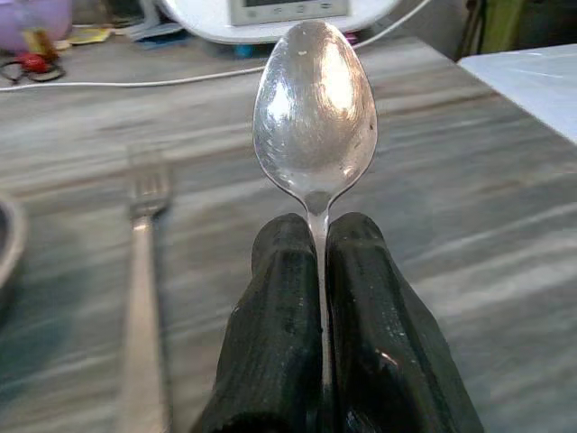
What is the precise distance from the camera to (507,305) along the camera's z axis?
143mm

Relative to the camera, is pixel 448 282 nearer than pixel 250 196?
Yes

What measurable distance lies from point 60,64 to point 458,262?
0.478 metres

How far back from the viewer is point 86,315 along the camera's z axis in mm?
152

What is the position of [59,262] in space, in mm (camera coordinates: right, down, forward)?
(-111, 25, 175)

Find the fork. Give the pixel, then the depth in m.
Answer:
[144, 262], 0.170 m

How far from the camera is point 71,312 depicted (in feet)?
0.504

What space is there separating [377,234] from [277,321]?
4.2 cm

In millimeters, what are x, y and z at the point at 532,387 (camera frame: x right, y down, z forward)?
(80, 58, 119)

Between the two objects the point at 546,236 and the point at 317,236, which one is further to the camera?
the point at 546,236

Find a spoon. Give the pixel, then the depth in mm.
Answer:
(314, 109), 121 mm

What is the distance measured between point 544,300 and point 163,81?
350 millimetres

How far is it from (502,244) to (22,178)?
0.284 meters

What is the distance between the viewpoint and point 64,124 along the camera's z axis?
0.301 meters

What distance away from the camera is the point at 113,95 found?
342 millimetres

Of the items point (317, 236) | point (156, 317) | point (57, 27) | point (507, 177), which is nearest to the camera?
point (317, 236)

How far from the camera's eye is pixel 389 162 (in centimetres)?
22.2

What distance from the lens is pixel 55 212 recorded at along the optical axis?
20.6 centimetres

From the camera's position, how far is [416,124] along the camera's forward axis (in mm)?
256
